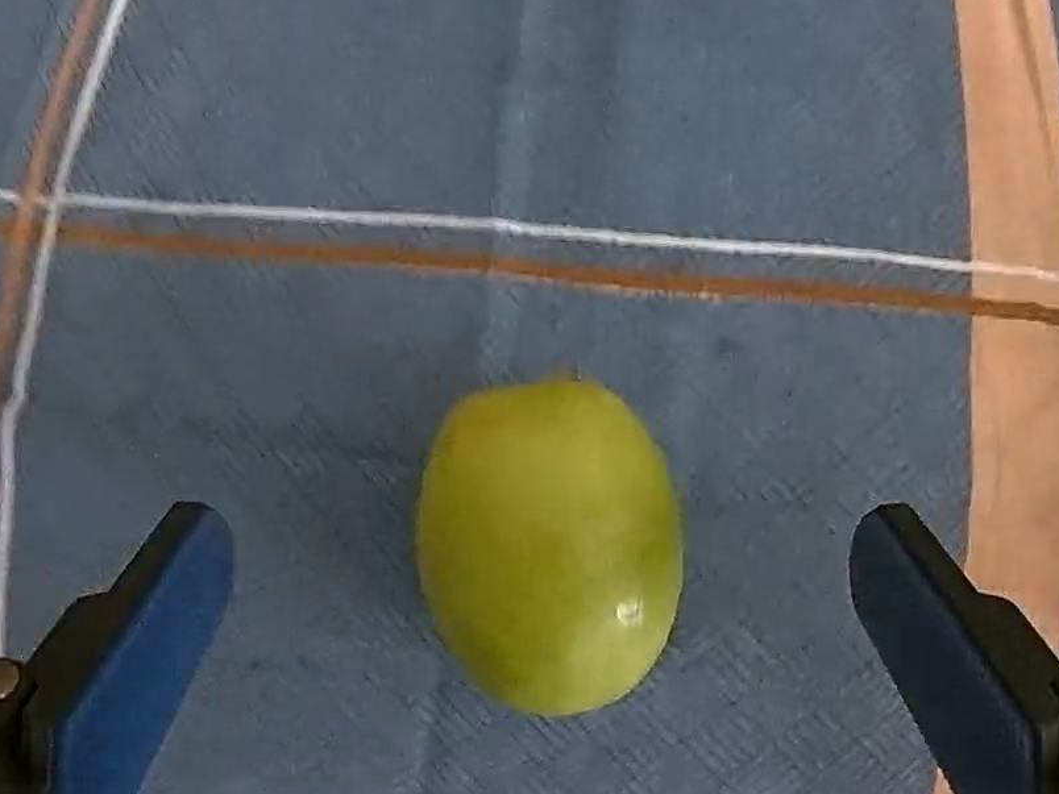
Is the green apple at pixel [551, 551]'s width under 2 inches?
Yes

